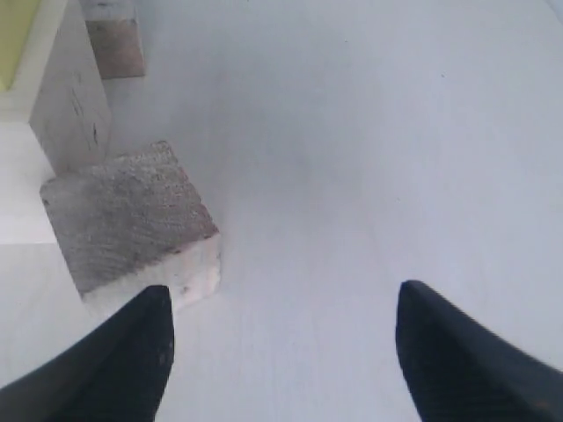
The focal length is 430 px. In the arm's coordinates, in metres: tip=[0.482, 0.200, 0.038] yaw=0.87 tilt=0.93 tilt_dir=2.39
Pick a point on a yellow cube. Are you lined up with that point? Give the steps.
Yellow cube: at (14, 34)
Spot straight below the gripper: (268, 367)
Error right in the picture: about -0.095 m
Error up in the picture: about 0.089 m
Picture right, in the arm's axes = (cos(yaw), sin(yaw)) = (cos(0.87), sin(0.87)) = (0.645, 0.764)
Picture up, in the arm's axes = (-sin(yaw), cos(yaw)) = (-0.764, 0.645)
Move = error right * picture right + error up * picture up = -0.095 * (0.645, 0.764) + 0.089 * (-0.764, 0.645) = (-0.129, -0.015) m
New position = tip + move = (0.482, 0.200) + (-0.129, -0.015) = (0.353, 0.185) m
Length of the move = sqrt((-0.129)^2 + (-0.015)^2) = 0.130 m
Lined up (within 0.02 m)? 0.130 >= 0.02, so no
